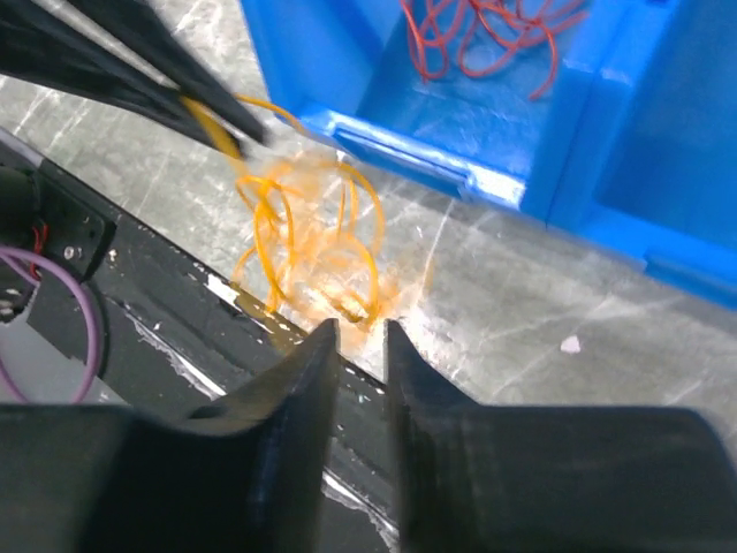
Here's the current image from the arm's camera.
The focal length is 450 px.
farther item, the surface at column 250, row 387 vs the surface at column 203, row 59 ... the surface at column 203, row 59
the surface at column 247, row 347 z distance from camera ... 30.3 cm
camera-to-surface at column 346, row 249 distance ... 28.4 cm
distance from camera to the surface at column 29, row 119 ... 41.2 cm
